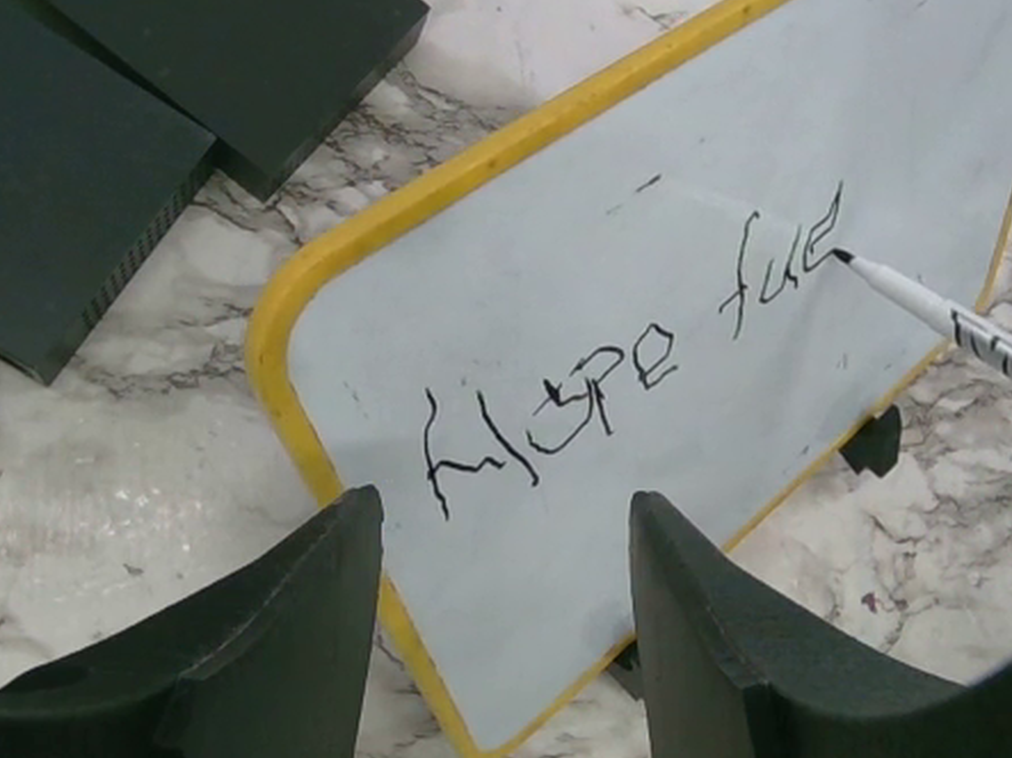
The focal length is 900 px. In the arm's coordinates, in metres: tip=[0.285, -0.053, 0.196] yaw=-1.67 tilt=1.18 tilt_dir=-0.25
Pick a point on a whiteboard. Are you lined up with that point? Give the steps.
Whiteboard: at (595, 313)
Where the gripper would land, going straight down: (422, 551)
Offset right in the image ≈ 0.032 m
Offset up in the image ≈ 0.052 m
Image right, in the arm's axes = (cos(yaw), sin(yaw)) = (cos(-1.67), sin(-1.67)) = (-0.099, -0.995)
Image up, in the arm's axes = (-sin(yaw), cos(yaw)) = (0.995, -0.099)
Move = offset right × image right + offset up × image up = 0.032 × (-0.099, -0.995) + 0.052 × (0.995, -0.099) = (0.049, -0.037) m
New position = tip + move = (0.285, -0.053) + (0.049, -0.037) = (0.334, -0.090) m
Distance to move = √(0.049² + (-0.037)²) = 0.061 m
Lined up (within 0.02 m)? 0.061 ≥ 0.02, so no
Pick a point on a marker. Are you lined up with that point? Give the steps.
Marker: at (990, 343)
Where the gripper would land, going straight down: (422, 551)
Offset right in the image ≈ 0.152 m
Offset up in the image ≈ 0.060 m
Image right, in the arm's axes = (cos(yaw), sin(yaw)) = (cos(-1.67), sin(-1.67)) = (-0.099, -0.995)
Image up, in the arm's axes = (-sin(yaw), cos(yaw)) = (0.995, -0.099)
Move = offset right × image right + offset up × image up = 0.152 × (-0.099, -0.995) + 0.060 × (0.995, -0.099) = (0.045, -0.157) m
New position = tip + move = (0.285, -0.053) + (0.045, -0.157) = (0.330, -0.210) m
Distance to move = √(0.045² + (-0.157)²) = 0.163 m
Lined up (within 0.02 m)? 0.163 ≥ 0.02, so no
